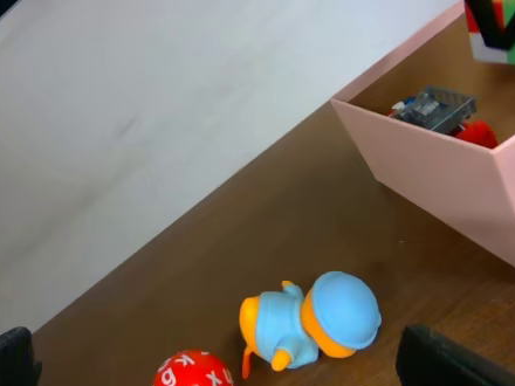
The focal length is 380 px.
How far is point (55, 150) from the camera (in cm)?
57.4
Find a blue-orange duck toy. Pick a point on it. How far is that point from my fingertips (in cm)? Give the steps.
Where the fingertips would meet: pixel (217, 345), depth ≈ 9.5 cm
Blue-orange duck toy: pixel (294, 325), depth ≈ 27.6 cm
Ahead = object depth - fingertip depth = 27.6 - 9.5 = 18.1 cm
Right of the fingertips ≈ 5.4 cm
Down from the fingertips ≈ 4.9 cm
Distance = sqrt(ahead^2 + right^2 + down^2) = sqrt(18.1^2 + 5.4^2 + 4.9^2) = 19.5 cm
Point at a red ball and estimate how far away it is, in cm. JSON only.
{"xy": [192, 384], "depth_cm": 26.5}
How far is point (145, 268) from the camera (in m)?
0.59
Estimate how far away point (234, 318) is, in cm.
37.7
